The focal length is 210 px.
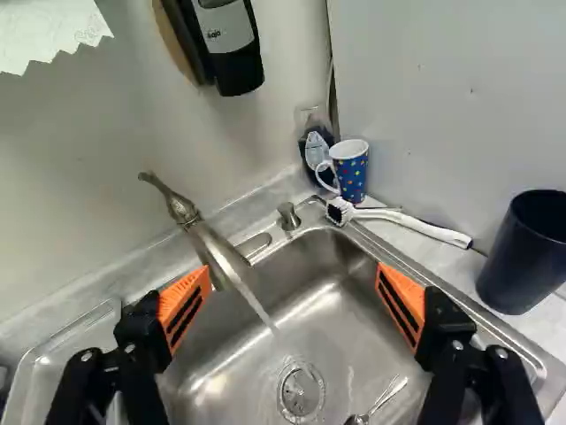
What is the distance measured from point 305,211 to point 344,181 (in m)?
0.138

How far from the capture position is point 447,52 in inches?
10.80

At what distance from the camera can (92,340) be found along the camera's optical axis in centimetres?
44.3

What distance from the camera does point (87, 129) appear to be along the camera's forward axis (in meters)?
0.350

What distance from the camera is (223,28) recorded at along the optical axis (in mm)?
307

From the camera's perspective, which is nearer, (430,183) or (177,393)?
(430,183)

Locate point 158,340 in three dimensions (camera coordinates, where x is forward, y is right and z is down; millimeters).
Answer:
(114, -73, 65)

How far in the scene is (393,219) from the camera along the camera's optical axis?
0.467 meters

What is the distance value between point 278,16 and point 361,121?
0.263 m

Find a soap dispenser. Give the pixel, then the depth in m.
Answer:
(231, 40), 0.319 m

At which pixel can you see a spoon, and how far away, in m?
(379, 403), 0.422 m

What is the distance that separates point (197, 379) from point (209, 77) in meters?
0.649

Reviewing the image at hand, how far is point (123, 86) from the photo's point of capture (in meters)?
0.349

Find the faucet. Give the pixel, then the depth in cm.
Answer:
(210, 243), 26.9 cm

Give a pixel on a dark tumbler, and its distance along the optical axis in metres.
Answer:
(526, 251), 0.226 metres

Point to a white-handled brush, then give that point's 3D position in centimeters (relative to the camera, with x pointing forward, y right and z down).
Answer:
(416, 224), at (43.4, 25.8, 0.8)

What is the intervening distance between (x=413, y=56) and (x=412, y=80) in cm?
3.2

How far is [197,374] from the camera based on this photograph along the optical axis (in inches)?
20.03

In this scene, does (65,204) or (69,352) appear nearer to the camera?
(65,204)

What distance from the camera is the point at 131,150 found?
39.6 cm

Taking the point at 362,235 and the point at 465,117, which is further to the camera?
the point at 362,235

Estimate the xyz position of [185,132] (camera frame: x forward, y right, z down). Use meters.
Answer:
(0.429, -0.216, -0.180)
